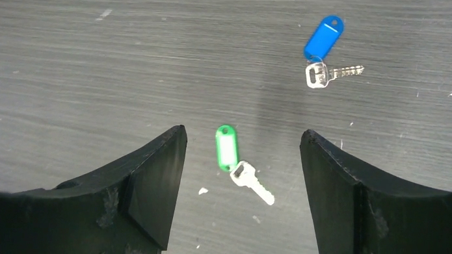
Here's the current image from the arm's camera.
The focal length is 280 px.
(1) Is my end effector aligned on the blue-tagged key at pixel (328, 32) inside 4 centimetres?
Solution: No.
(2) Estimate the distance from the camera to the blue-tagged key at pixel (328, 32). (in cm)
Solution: 26.6 centimetres.
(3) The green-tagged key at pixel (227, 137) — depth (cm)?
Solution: 29.5 centimetres.
